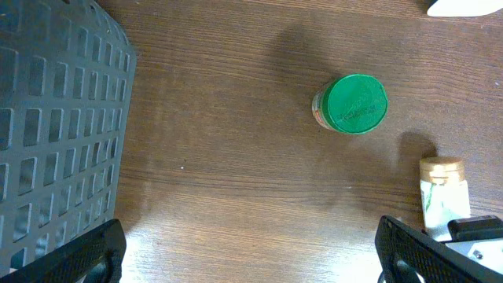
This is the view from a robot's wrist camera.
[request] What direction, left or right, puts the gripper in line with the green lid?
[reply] right
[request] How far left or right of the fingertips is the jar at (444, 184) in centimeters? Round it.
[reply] right: 25
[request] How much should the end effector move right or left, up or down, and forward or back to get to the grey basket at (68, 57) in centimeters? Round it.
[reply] left: 15, up: 4, forward: 15
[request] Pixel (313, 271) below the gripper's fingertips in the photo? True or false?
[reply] True.
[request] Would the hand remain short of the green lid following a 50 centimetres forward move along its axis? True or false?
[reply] False.
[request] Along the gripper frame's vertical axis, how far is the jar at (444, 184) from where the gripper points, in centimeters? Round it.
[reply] down: 12
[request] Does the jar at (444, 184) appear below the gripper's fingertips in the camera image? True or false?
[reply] False.
